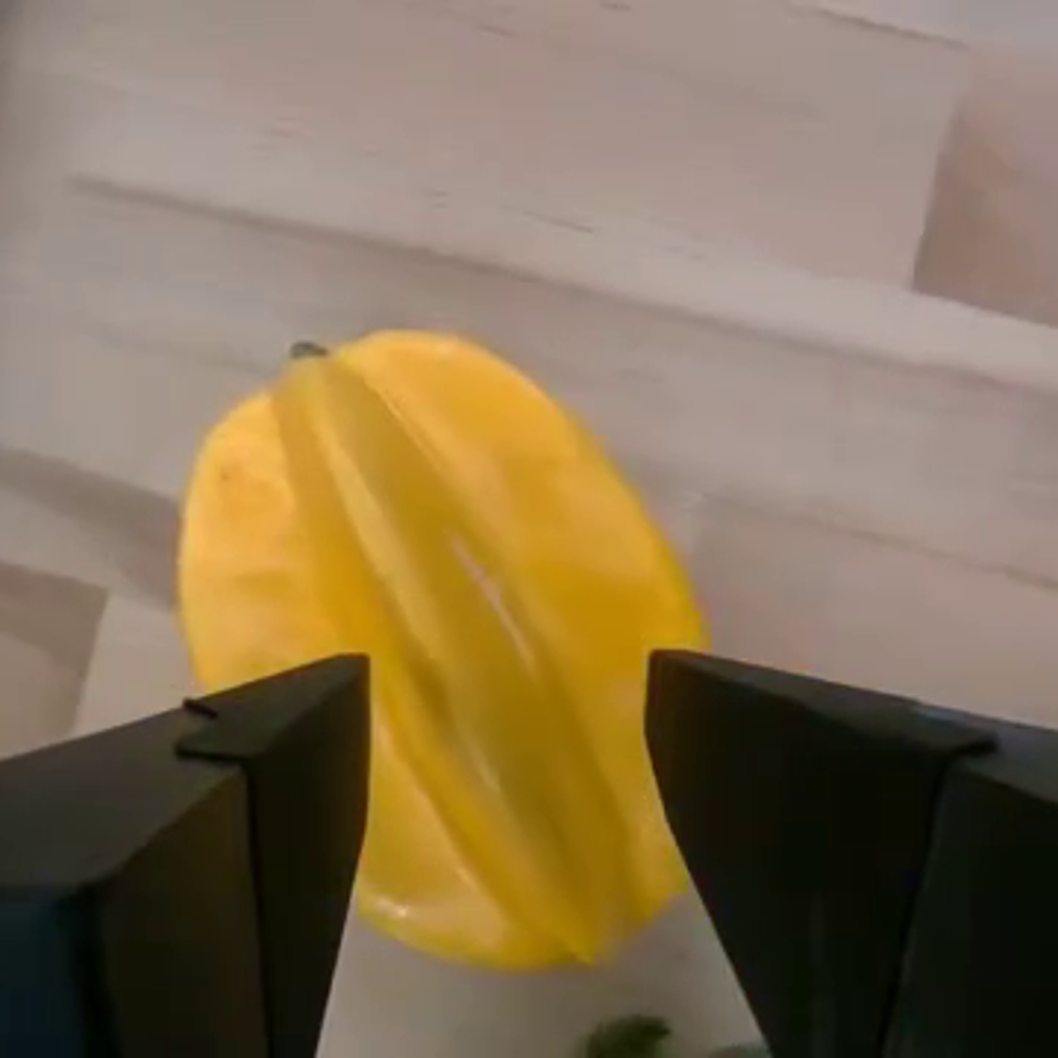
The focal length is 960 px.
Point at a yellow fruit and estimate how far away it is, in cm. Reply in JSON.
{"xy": [421, 533], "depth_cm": 13.0}
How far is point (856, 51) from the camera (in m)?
0.16
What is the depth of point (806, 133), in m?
0.16
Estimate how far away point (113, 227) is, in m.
0.16
